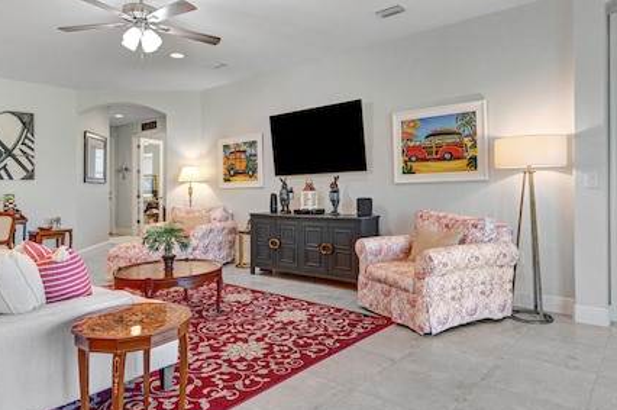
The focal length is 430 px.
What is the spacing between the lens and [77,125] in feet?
22.7

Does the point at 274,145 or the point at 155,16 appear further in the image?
the point at 274,145

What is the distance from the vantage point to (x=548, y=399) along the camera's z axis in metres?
2.18

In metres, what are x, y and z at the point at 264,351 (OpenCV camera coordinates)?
(-0.30, 0.99, 2.89)

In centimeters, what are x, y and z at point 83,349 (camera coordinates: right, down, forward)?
(-93, 60, 179)

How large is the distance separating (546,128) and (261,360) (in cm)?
310

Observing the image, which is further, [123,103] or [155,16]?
[123,103]

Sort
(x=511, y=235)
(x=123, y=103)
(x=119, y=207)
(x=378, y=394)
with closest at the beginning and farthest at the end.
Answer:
(x=378, y=394), (x=511, y=235), (x=123, y=103), (x=119, y=207)

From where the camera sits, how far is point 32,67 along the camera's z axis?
5.56 m

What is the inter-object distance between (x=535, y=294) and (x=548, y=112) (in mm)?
1625

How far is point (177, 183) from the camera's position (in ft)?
23.2

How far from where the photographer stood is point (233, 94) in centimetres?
648

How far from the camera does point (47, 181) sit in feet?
21.5

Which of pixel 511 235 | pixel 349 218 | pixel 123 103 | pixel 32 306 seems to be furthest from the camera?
pixel 123 103

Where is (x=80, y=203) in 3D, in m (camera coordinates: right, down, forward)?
(-3.79, -0.02, 7.15)

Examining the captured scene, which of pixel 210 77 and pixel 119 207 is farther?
pixel 119 207

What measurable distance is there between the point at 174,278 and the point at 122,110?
6.35m

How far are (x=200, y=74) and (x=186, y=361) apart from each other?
4916mm

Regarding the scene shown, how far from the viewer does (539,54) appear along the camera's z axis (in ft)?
12.3

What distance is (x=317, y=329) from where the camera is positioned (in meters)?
3.33

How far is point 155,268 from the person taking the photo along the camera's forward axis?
3.75 metres

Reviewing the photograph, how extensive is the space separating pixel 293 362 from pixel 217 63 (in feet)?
13.5

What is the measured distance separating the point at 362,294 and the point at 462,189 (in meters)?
1.50
